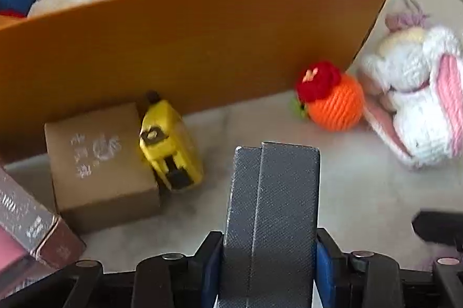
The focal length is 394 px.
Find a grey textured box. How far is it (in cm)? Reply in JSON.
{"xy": [269, 230], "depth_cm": 13.2}
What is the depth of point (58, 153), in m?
0.197
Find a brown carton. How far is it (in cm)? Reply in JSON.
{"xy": [101, 163], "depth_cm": 20.0}
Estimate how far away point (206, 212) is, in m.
0.246
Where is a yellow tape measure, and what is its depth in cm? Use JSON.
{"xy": [169, 141], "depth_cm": 20.2}
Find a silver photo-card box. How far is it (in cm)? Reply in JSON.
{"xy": [11, 199], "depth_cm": 16.6}
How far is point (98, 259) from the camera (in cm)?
21.6
